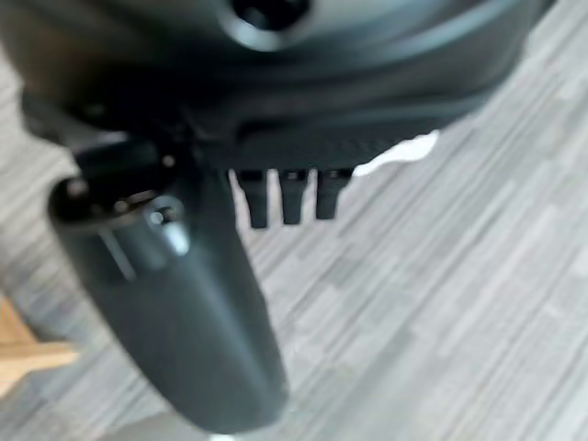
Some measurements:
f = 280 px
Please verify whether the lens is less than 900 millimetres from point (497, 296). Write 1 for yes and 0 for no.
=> 1
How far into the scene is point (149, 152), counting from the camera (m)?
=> About 0.06 metres.
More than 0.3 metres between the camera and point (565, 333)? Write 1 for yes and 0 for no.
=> 1
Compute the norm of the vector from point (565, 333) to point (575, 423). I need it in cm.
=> About 16 centimetres.
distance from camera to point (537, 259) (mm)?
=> About 590 millimetres.
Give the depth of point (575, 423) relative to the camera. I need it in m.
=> About 0.50 metres.
